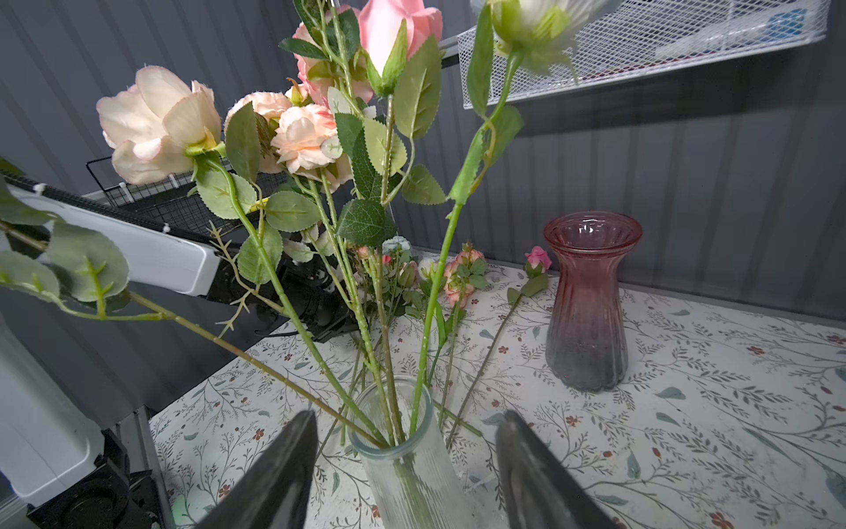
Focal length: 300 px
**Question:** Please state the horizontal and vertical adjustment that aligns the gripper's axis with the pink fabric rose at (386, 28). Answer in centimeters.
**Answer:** 1.1 centimeters to the left, then 12.5 centimeters up.

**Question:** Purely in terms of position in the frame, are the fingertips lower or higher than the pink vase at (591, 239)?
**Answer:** Lower.

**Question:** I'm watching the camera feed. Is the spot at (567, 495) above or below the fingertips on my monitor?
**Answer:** Below.

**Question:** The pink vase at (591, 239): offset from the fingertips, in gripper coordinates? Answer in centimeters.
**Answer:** 23.9 centimeters to the right, then 6.3 centimeters down, then 28.3 centimeters forward.

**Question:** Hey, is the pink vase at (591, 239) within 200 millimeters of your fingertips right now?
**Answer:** No.

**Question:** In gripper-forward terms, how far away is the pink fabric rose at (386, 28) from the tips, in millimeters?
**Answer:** 169 millimeters.

